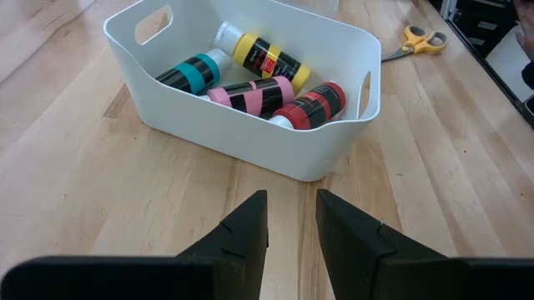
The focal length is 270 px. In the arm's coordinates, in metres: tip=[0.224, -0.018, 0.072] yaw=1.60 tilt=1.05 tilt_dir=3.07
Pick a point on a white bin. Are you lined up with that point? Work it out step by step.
White bin: pixel (338, 49)
Where the gripper would land if lowered straight down: (260, 266)
Offset right in the image ≈ 0.063 m
Offset up in the image ≈ 0.188 m
Image right, in the arm's axes = (cos(yaw), sin(yaw)) = (cos(1.60), sin(1.60)) = (-0.029, 1.000)
Image up, in the arm's axes = (-sin(yaw), cos(yaw)) = (-1.000, -0.029)
Move = offset right · image right + offset up · image up = 0.063 · (-0.029, 1.000) + 0.188 · (-1.000, -0.029) = (-0.190, 0.058) m
New position = tip + move = (0.224, -0.018) + (-0.190, 0.058) = (0.034, 0.040) m
Distance to move = √((-0.190)² + 0.058²) = 0.199 m
Lined up (within 0.02 m)? 0.199 ≥ 0.02, so no
